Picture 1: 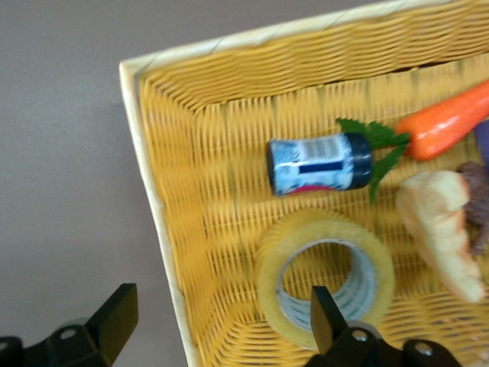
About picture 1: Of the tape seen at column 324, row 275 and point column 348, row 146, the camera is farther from the tape seen at column 324, row 275.
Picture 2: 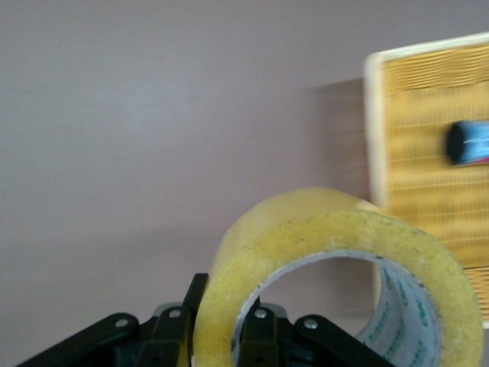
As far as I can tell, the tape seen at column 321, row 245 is 0.103 meters from the camera.
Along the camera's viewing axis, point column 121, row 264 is 0.374 meters out.
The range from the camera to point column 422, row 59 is 0.281 meters.
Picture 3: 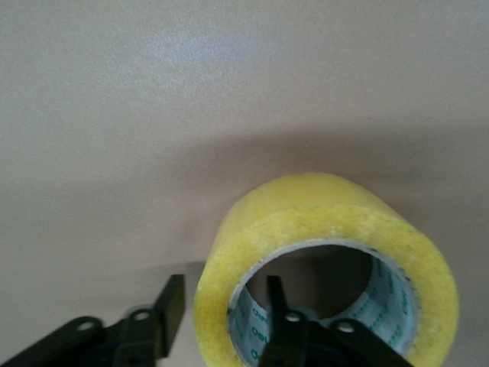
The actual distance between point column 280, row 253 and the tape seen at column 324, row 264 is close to 0.067 meters.
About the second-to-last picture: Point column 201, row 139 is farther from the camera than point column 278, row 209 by 0.228 meters.
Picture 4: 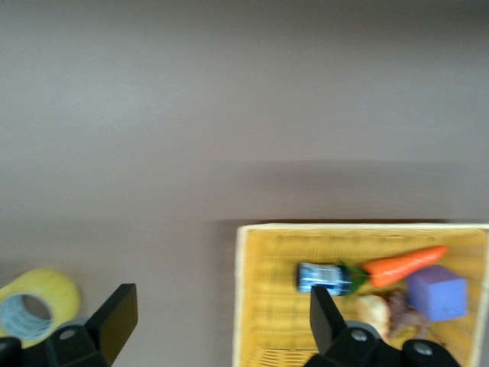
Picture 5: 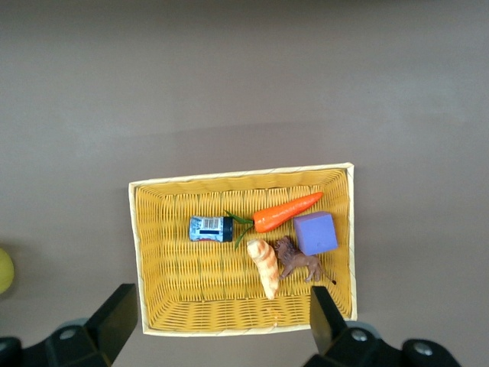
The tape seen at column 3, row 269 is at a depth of 0.555 meters.
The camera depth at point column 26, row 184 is 0.562 meters.
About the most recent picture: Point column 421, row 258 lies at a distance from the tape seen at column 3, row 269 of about 0.797 meters.
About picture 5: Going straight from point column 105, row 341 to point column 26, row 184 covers 0.580 meters.
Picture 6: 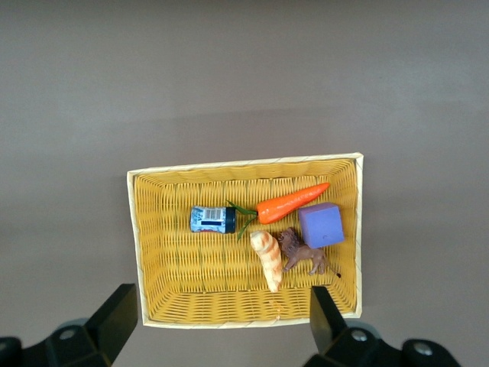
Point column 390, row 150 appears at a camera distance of 0.534 meters.
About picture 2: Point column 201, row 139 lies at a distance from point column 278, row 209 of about 0.246 meters.
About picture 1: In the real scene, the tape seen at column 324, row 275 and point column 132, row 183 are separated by 0.199 meters, point to point.
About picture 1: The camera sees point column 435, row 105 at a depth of 0.243 meters.
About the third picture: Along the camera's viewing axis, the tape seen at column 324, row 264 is 0.169 meters out.
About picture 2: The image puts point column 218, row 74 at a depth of 0.338 meters.
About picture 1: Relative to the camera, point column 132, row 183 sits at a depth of 0.272 meters.
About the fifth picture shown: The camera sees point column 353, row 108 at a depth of 0.555 meters.
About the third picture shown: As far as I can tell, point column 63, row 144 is 0.161 meters from the camera.
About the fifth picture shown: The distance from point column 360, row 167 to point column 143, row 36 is 0.476 meters.
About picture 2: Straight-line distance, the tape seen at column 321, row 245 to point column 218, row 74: 0.283 meters.
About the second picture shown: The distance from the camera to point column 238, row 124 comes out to 0.344 meters.
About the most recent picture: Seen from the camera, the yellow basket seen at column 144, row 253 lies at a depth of 0.512 meters.
